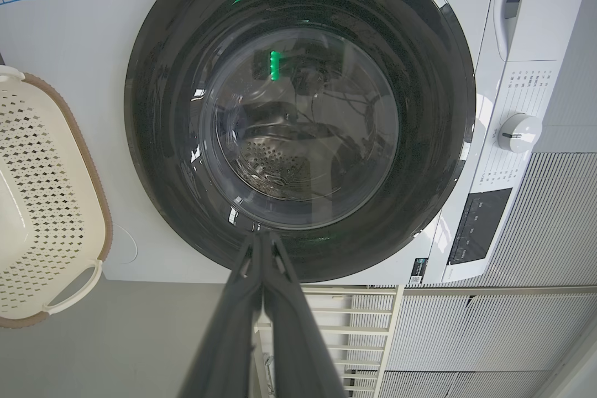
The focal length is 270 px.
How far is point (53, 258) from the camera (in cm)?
40.3
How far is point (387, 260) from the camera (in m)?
0.45
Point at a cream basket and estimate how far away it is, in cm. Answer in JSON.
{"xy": [13, 217], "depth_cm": 40.4}
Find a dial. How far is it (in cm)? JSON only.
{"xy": [519, 131], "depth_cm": 32.6}
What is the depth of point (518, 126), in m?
0.32
